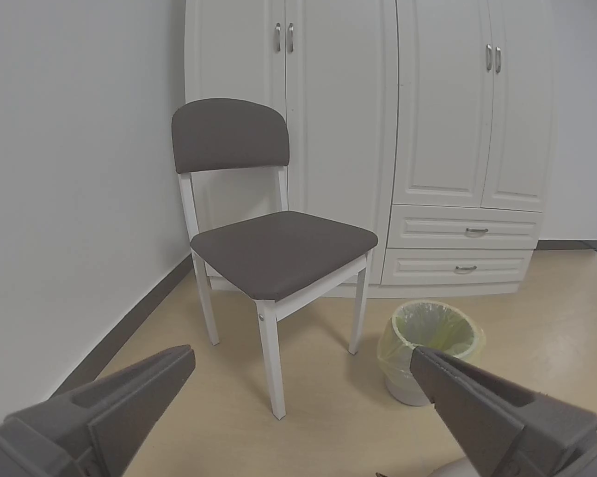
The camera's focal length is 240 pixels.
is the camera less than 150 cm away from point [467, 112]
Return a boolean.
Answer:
True
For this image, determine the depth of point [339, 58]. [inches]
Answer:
Roughly 27.5 in.
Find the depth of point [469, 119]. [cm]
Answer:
Roughly 72.2 cm.
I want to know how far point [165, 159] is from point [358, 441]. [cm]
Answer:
roughly 130.9 cm
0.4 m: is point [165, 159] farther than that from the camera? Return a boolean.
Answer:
True
